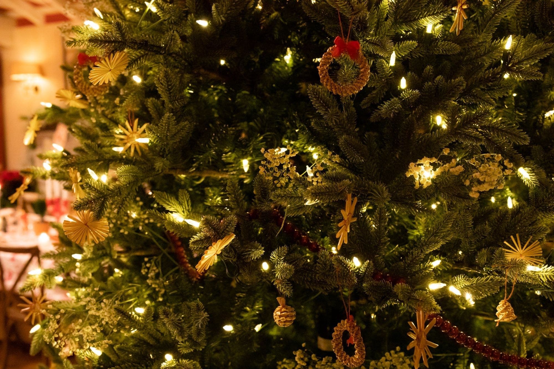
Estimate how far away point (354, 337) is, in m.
0.728
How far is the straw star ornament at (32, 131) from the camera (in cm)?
120.5
